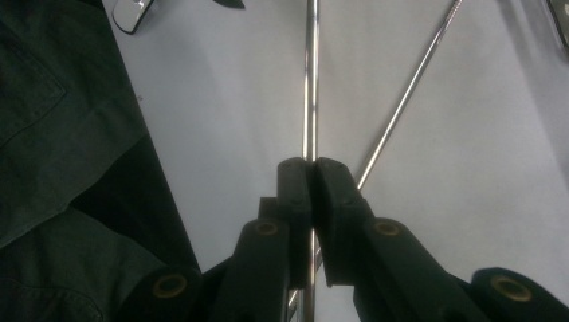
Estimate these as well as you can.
Distance of the dark sleeve at 61,134 from the lens in cm? 20.4 cm.
In this picture, how far from the camera is pixel 321,274 in cm? The camera is 16.9 cm from pixel 321,274.
For pixel 520,154 and pixel 372,259, whose distance to the camera is larger? It would be pixel 520,154.
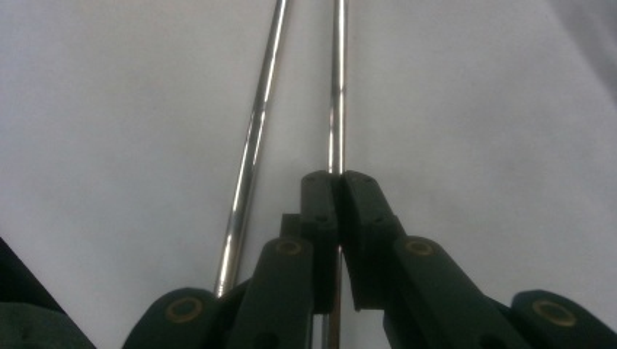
Distance of pixel 396,310 from the lens in cm? 6.4 cm.
In this picture, how far from the camera is the white table at 494,108 in cm? The camera is 11.8 cm from the white table at 494,108.
For pixel 427,213 and pixel 357,214, whose distance to the camera is larger? It would be pixel 427,213.
